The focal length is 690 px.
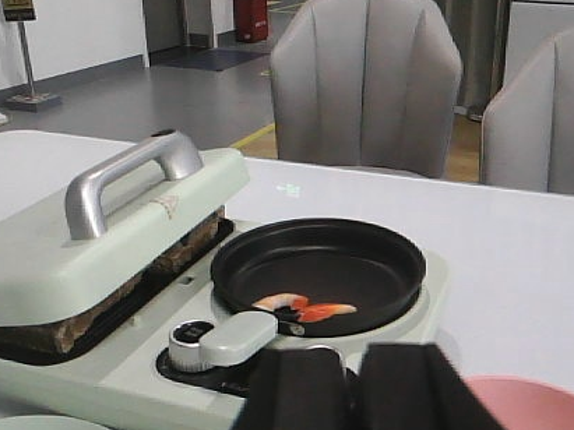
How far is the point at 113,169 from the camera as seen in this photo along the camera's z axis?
47.8 centimetres

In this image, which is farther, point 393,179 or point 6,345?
point 393,179

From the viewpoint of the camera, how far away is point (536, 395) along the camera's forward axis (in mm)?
404

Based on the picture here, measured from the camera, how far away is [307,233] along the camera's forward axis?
59.5 cm

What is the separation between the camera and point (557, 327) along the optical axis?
1.881 feet

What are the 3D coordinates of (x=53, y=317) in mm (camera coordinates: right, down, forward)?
(-139, 61, 425)

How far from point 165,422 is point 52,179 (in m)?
0.609

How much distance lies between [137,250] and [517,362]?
301 mm

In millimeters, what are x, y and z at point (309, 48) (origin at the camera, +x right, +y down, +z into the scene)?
(58, -428, 1763)

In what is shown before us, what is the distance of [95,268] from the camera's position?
1.430ft

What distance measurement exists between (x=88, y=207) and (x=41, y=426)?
14.3cm

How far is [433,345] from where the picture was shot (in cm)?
10.8

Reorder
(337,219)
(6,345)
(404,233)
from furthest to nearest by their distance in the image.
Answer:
(404,233) → (337,219) → (6,345)

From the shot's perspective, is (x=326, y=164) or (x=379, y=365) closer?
(x=379, y=365)

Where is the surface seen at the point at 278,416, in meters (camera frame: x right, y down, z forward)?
(-0.001, 0.026, 0.090)

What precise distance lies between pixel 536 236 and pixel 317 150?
113.3 cm

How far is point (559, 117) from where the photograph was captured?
48.82 inches

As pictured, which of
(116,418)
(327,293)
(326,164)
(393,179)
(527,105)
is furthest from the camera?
(326,164)

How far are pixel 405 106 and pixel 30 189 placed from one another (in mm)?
1088

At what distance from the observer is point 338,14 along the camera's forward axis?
69.93 inches

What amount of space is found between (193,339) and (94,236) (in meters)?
0.093

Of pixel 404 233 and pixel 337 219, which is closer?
pixel 337 219

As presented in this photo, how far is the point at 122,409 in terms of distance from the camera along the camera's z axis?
0.431 m
